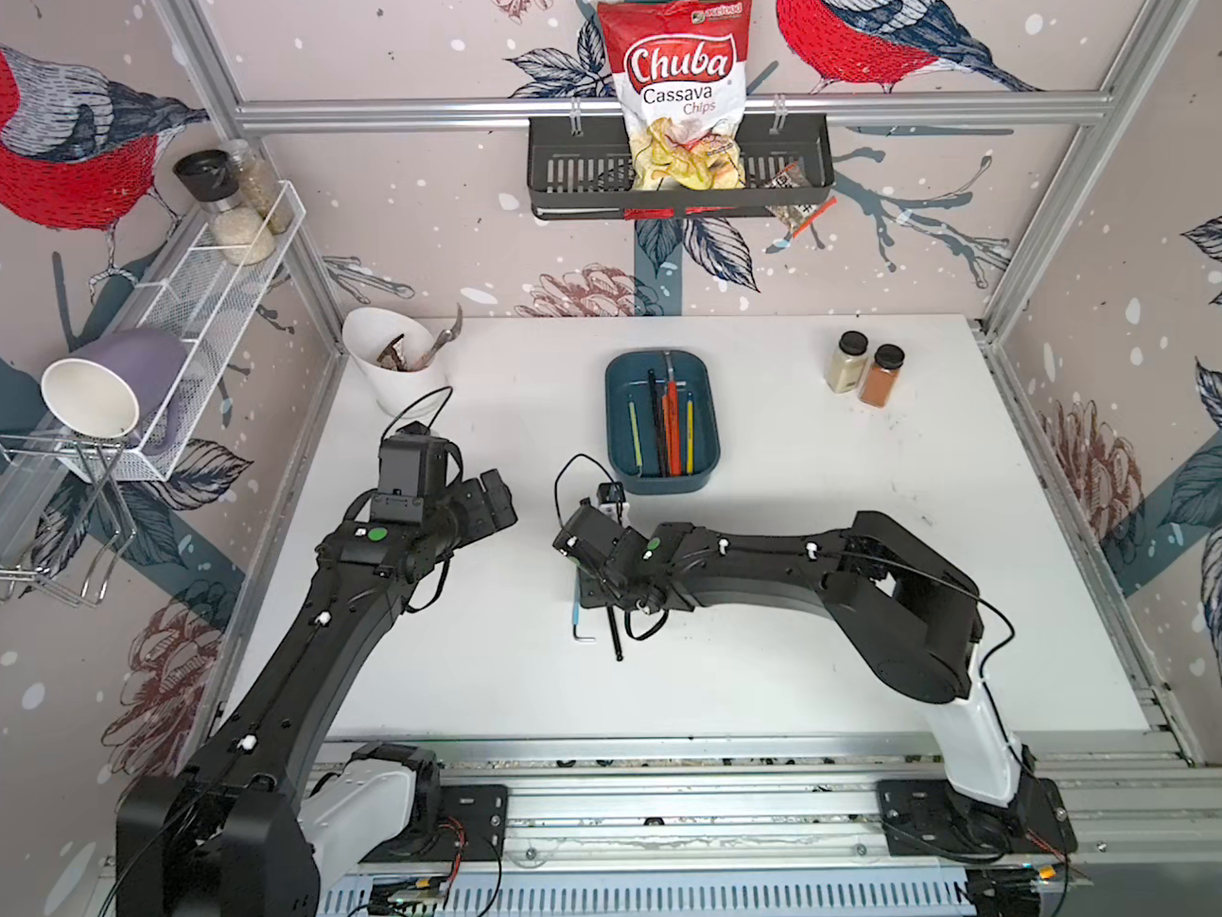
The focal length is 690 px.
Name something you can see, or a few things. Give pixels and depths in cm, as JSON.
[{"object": "long black hex key", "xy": [651, 372], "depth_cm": 113.0}, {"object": "green hex key", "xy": [636, 425], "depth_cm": 109.5}, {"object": "red hex key", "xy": [673, 394], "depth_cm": 111.4}, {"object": "pale spice bottle", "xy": [846, 365], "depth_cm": 108.8}, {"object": "red handled brush", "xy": [776, 247], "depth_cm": 118.5}, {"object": "metal wire cup rack", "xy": [51, 511], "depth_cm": 68.4}]
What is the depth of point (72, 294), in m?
0.71
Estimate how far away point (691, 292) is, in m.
1.24
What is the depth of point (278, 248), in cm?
89.3
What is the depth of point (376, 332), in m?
1.06
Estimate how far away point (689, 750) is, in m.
0.82
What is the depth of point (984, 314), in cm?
125.6
